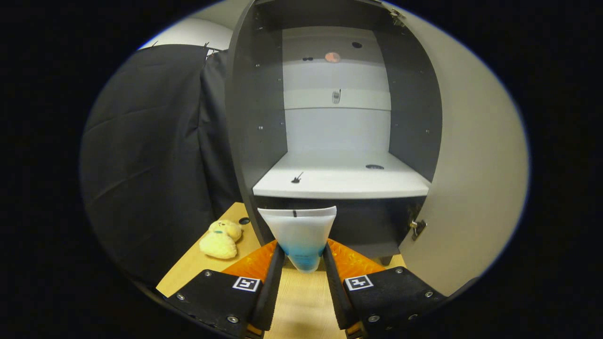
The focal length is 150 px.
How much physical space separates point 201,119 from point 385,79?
0.938 m

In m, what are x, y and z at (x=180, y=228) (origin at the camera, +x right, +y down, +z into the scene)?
(-0.721, 0.348, 0.620)

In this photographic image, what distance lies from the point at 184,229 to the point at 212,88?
3.191 feet

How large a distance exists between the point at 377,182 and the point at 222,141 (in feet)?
2.636

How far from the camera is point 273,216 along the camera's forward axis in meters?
0.091

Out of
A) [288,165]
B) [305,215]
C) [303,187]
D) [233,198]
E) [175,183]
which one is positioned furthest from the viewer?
[233,198]

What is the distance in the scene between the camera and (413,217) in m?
0.256

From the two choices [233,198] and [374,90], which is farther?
[233,198]

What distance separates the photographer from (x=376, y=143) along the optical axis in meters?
0.450

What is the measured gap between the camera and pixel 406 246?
251mm

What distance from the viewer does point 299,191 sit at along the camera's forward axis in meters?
0.245

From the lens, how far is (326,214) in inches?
3.45

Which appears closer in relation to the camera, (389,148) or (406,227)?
(406,227)

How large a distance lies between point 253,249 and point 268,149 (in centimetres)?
36.0

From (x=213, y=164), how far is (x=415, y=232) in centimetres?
95.6

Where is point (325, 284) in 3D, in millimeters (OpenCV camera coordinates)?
(51, 321, 298)

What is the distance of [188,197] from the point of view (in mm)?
685

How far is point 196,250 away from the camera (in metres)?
0.370

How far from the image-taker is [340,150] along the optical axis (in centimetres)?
47.4

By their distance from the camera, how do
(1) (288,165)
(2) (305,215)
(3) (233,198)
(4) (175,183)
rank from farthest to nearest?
(3) (233,198) > (4) (175,183) > (1) (288,165) > (2) (305,215)

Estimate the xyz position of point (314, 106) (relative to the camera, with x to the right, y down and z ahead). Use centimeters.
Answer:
(2.6, -24.1, 42.6)

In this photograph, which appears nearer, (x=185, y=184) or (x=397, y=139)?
(x=397, y=139)

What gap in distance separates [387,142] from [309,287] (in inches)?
21.15
